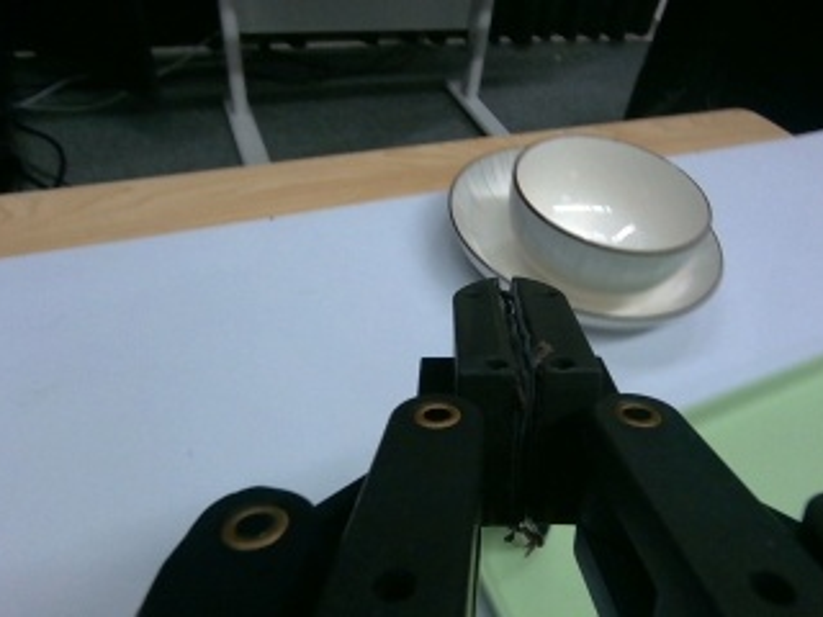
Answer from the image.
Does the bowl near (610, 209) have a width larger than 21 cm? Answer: no
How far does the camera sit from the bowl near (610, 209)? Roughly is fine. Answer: 36 cm
